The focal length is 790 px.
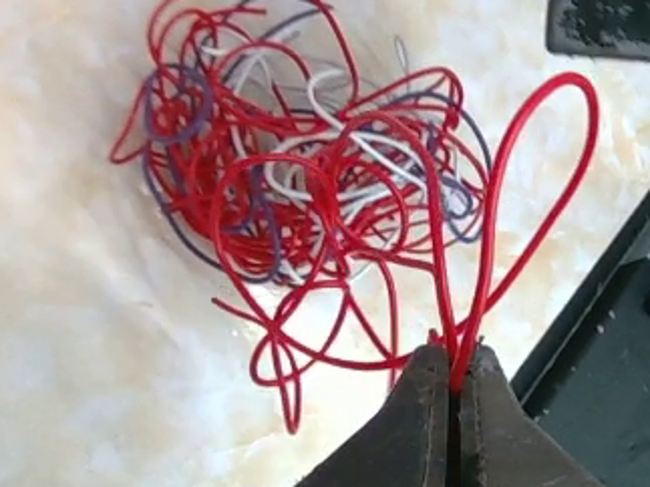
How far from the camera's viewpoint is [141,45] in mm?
289

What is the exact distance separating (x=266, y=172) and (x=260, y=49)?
0.06 meters

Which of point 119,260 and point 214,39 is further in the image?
point 214,39

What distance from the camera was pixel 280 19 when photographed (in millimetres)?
312

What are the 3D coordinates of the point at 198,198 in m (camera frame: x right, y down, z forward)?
(-0.040, -0.015, 0.269)

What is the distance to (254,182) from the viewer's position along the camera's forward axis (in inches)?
10.58

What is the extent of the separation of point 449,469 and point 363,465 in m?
0.01

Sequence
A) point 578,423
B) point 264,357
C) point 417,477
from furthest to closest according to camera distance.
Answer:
point 578,423 → point 264,357 → point 417,477

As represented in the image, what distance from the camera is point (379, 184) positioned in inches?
10.88

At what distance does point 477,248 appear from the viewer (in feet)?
1.08

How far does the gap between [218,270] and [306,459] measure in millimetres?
74

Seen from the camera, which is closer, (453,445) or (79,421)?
(453,445)

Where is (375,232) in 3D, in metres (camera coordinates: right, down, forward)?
(0.019, -0.004, 0.294)

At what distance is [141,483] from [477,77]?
213 millimetres

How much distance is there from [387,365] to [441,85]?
0.12 m

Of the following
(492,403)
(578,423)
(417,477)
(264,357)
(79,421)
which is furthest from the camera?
(578,423)

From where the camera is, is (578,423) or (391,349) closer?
(391,349)

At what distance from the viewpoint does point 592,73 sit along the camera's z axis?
0.38 m

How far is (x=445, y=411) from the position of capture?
10.7 cm

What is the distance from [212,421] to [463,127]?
0.525 ft

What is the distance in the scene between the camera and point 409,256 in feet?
1.00

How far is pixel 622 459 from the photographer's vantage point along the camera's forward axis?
332mm

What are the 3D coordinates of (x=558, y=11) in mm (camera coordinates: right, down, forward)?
(45, -45, 147)
